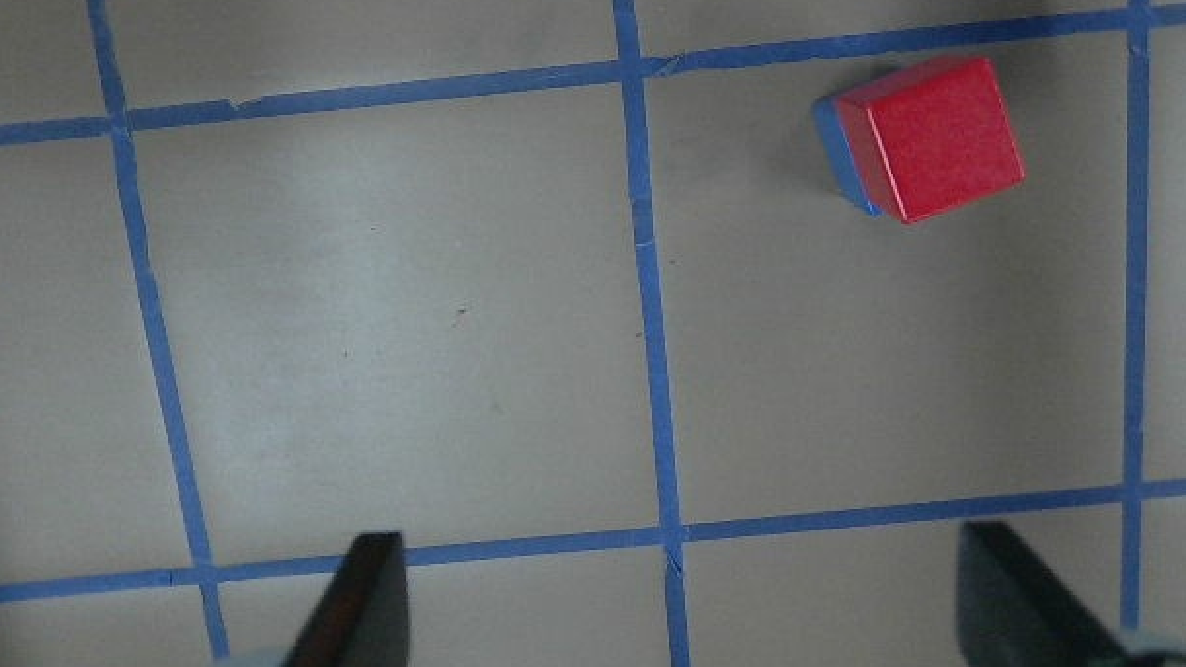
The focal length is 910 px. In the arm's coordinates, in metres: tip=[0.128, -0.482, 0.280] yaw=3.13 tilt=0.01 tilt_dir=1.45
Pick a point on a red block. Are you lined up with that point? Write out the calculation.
Red block: pixel (927, 131)
Going straight down, the gripper lands at: (638, 271)
Gap right in the image ≈ 0.108 m
Gap up in the image ≈ 0.067 m
Image right, in the arm's axes = (cos(yaw), sin(yaw)) = (cos(3.13), sin(3.13)) = (-1.000, 0.012)
Image up, in the arm's axes = (-sin(yaw), cos(yaw)) = (-0.012, -1.000)
Move = gap right × image right + gap up × image up = 0.108 × (-1.000, 0.012) + 0.067 × (-0.012, -1.000) = (-0.109, -0.066) m
Goal = tip + move = (0.128, -0.482) + (-0.109, -0.066) = (0.019, -0.548) m
Distance to move = √((-0.109)² + (-0.066)²) = 0.127 m
Lined up (within 0.02 m)? 0.127 ≥ 0.02, so no
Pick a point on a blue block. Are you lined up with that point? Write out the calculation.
Blue block: pixel (824, 112)
Going straight down, the gripper lands at: (638, 271)
Gap right in the image ≈ 0.084 m
Gap up in the image ≈ 0.075 m
Image right, in the arm's axes = (cos(yaw), sin(yaw)) = (cos(3.13), sin(3.13)) = (-1.000, 0.012)
Image up, in the arm's axes = (-sin(yaw), cos(yaw)) = (-0.012, -1.000)
Move = gap right × image right + gap up × image up = 0.084 × (-1.000, 0.012) + 0.075 × (-0.012, -1.000) = (-0.085, -0.074) m
Goal = tip + move = (0.128, -0.482) + (-0.085, -0.074) = (0.043, -0.556) m
Distance to move = √((-0.085)² + (-0.074)²) = 0.113 m
Lined up (within 0.02 m)? 0.113 ≥ 0.02, so no
